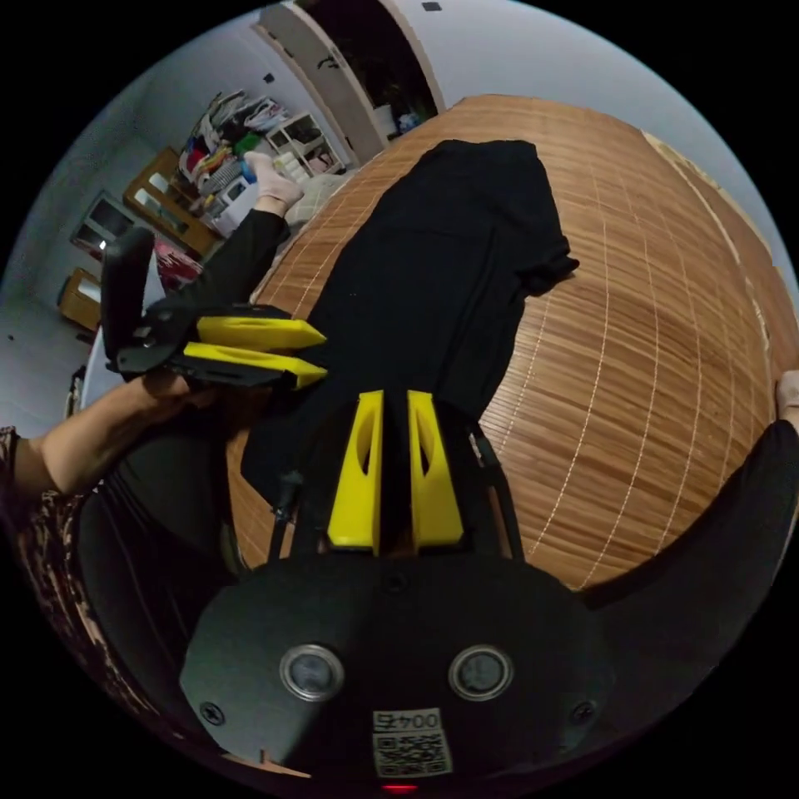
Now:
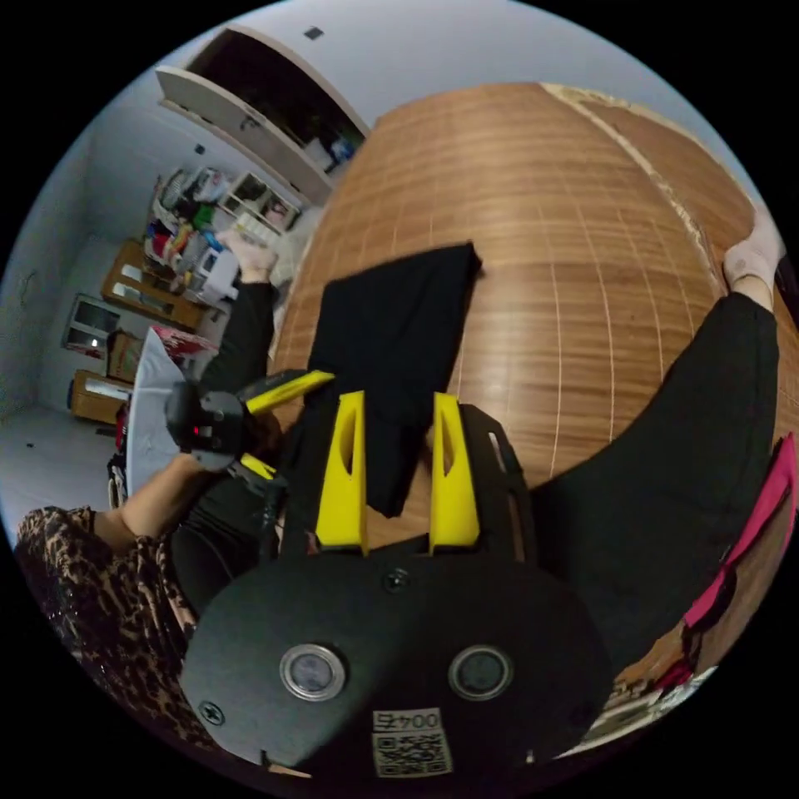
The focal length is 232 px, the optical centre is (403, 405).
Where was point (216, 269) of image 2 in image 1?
[240, 199]
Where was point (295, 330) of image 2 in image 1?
[291, 273]
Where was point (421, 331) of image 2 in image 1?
[472, 331]
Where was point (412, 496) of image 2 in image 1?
hidden
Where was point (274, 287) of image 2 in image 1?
[286, 224]
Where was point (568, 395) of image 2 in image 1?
[632, 489]
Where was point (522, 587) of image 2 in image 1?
on the gripper
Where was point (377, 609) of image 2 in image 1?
on the gripper
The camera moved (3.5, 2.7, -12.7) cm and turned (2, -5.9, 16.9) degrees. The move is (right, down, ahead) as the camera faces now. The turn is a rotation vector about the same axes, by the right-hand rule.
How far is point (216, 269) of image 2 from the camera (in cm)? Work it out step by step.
Same point in image 1: (240, 199)
Lens distortion: too large to triangulate
Estimated depth ≈ 170.5 cm
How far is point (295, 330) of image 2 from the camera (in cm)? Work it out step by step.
Same point in image 1: (291, 273)
Lens distortion: too large to triangulate
Estimated depth ≈ 48.8 cm
